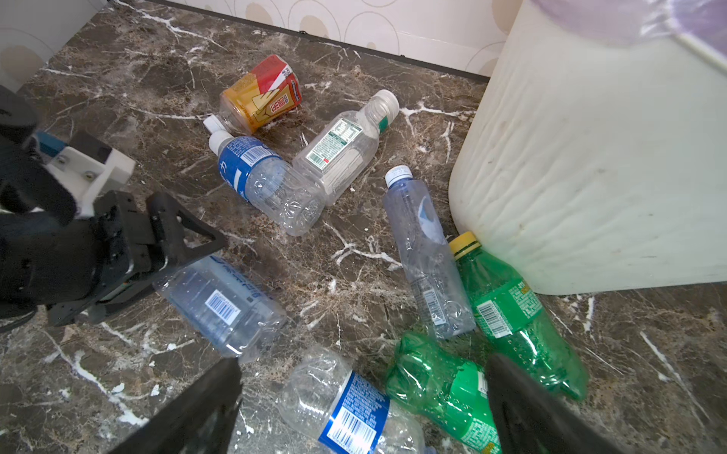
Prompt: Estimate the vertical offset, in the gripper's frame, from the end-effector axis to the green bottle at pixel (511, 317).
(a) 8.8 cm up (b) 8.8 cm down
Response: b

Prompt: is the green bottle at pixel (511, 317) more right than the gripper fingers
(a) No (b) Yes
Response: b

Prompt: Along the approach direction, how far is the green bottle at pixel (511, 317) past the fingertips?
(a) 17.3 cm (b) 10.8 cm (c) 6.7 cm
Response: b

